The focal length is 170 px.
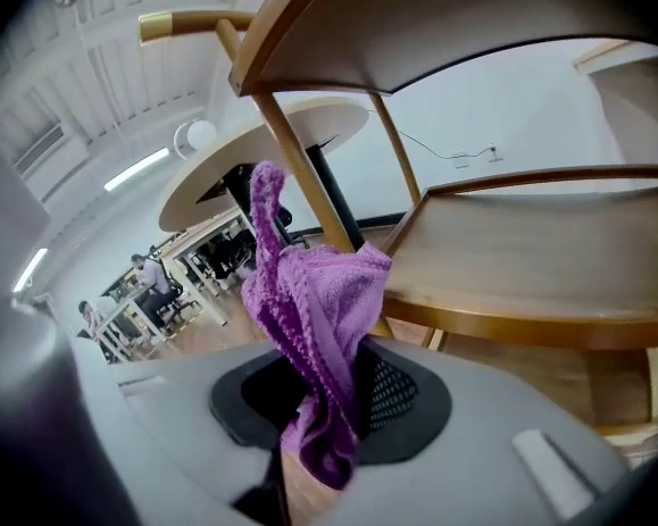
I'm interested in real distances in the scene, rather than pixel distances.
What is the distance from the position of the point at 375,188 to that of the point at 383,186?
0.075 meters

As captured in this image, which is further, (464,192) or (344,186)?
(344,186)

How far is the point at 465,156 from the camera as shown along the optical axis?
0.679 m

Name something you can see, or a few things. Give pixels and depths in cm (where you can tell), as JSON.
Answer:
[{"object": "shelf", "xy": [541, 249]}, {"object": "purple cloth", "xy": [310, 305], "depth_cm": 7.4}]

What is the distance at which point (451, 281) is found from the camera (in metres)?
0.129

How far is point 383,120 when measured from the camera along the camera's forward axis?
23.4cm

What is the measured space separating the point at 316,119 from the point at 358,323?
1.634ft

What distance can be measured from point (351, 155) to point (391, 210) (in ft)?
1.806

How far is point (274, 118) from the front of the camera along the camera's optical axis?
0.112 m

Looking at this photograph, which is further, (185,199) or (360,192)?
(360,192)

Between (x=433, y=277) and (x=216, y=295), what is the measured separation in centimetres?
259.0

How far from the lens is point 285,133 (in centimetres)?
11.7

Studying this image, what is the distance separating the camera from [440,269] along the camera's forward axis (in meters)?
0.145

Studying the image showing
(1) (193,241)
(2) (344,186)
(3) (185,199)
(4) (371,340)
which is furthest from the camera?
(2) (344,186)

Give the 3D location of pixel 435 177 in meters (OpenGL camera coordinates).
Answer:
(0.663, 0.525, -0.879)

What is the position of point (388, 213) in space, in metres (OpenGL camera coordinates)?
(0.495, 0.418, -1.348)

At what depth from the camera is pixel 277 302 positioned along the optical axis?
0.075 m

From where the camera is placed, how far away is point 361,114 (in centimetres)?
46.6
